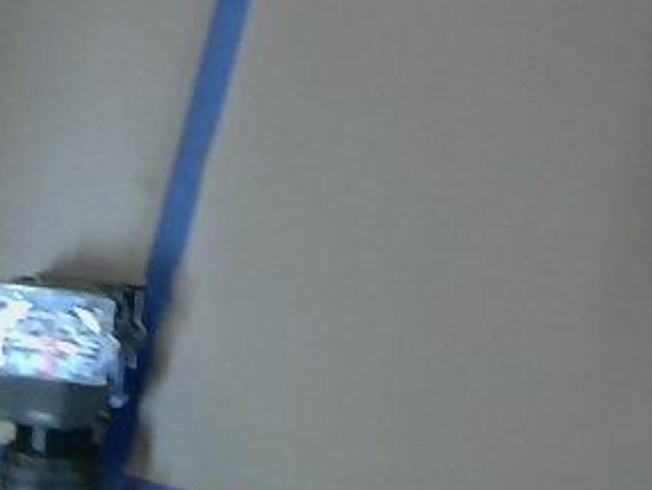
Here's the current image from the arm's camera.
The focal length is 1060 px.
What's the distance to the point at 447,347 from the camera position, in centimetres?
31.0
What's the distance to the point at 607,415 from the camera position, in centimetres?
30.7
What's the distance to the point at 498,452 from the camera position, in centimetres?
31.2
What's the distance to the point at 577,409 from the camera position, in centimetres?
30.8
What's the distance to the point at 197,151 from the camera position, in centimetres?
31.1
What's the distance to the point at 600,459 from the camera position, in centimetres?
30.9
